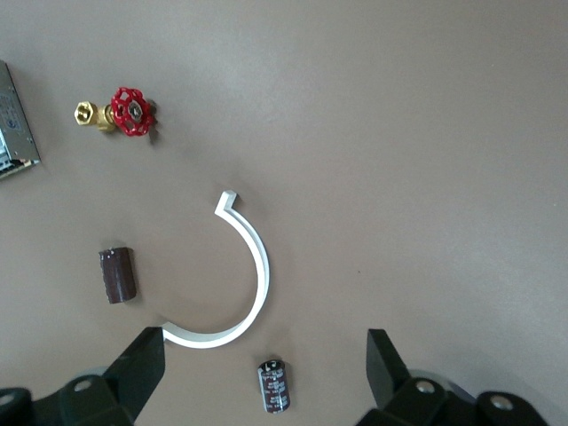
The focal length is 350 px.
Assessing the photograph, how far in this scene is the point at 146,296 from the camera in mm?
413

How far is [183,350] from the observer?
0.410 m

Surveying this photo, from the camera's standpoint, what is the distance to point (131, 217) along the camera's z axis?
0.408 m

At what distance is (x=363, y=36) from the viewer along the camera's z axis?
0.342 metres

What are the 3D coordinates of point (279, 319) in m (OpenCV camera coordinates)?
(-0.009, 0.114, 0.385)

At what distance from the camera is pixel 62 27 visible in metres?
0.402

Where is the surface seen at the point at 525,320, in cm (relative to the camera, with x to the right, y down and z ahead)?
(23.7, 10.3, 33.9)

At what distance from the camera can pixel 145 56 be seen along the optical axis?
386 millimetres

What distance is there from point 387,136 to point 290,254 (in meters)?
0.159

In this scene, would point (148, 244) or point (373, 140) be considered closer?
point (373, 140)

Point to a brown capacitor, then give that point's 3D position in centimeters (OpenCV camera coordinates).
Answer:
(116, 275), at (-19.4, 6.7, 39.0)

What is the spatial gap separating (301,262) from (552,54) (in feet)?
1.011

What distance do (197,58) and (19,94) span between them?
0.776 feet

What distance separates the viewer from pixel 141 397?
127mm

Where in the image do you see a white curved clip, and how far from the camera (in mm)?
[263, 275], 359 mm

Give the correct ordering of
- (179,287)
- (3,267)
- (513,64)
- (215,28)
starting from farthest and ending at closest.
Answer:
(3,267)
(179,287)
(215,28)
(513,64)

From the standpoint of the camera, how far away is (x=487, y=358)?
348 mm

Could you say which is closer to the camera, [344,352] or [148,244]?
[344,352]

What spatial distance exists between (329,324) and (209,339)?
5.31 inches
